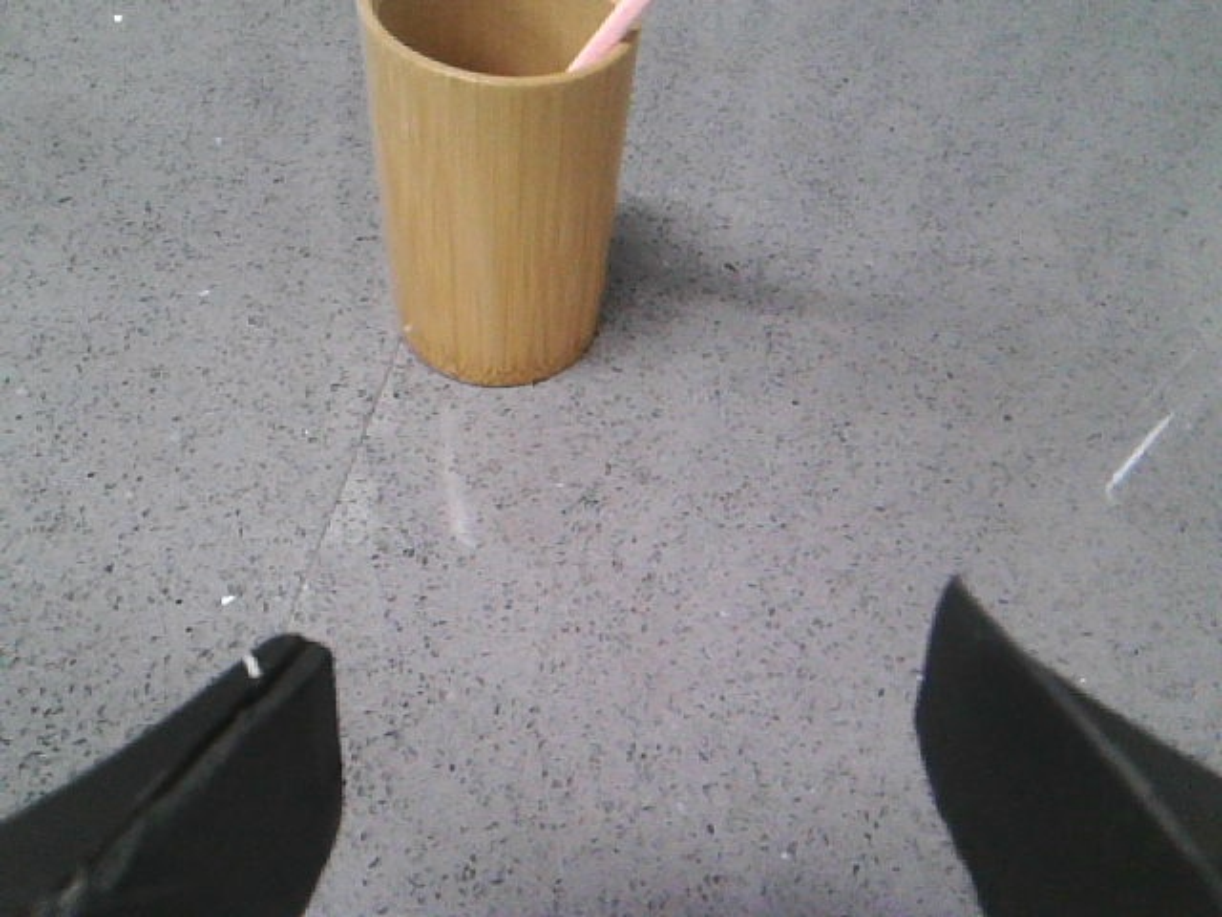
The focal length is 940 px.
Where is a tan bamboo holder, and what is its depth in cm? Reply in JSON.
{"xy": [499, 144], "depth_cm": 26.6}
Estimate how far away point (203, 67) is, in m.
0.45
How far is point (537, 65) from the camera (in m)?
0.32
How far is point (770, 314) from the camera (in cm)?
39.1
